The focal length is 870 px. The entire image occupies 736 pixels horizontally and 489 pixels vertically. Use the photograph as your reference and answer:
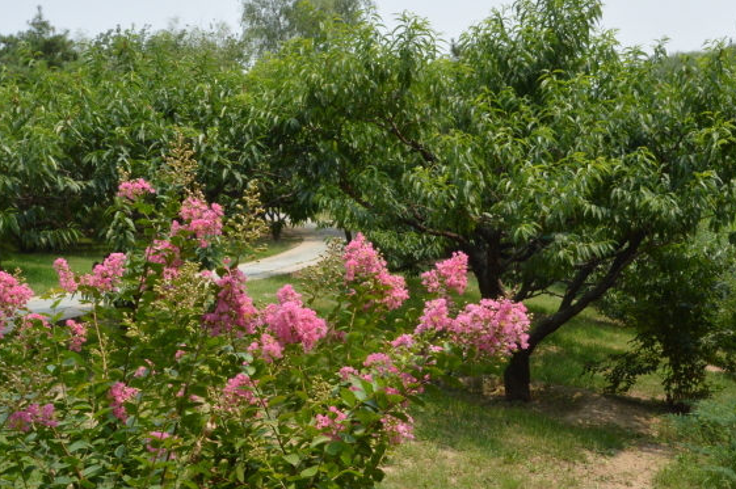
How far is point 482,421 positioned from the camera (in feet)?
27.2

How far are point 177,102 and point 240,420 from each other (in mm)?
7831

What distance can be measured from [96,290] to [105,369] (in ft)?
1.43

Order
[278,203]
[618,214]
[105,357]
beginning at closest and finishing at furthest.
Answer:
[105,357], [618,214], [278,203]

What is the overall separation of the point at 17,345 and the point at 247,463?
80cm

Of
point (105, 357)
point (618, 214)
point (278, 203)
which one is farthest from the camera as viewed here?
point (278, 203)

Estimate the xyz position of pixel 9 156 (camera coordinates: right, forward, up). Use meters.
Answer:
(-3.65, 8.65, 0.90)

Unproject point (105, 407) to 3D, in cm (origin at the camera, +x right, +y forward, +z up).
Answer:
(-73, 235, -45)

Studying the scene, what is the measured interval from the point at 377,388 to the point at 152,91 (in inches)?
323

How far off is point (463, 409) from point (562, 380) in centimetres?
269

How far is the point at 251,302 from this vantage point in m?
2.67

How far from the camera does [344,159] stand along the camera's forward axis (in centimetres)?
938

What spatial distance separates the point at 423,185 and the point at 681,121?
8.45 feet

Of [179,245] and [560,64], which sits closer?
[179,245]

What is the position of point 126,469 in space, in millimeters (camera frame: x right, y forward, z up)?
(-650, 2283, -607)

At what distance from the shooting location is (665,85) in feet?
28.8

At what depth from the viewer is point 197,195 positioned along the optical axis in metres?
2.94

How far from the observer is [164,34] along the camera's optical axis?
13483mm

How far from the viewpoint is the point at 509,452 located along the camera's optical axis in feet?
23.5

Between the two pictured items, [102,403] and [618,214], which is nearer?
[102,403]

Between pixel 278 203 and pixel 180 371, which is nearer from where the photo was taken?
pixel 180 371

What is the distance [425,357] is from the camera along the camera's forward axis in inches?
99.8

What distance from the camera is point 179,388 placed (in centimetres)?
237
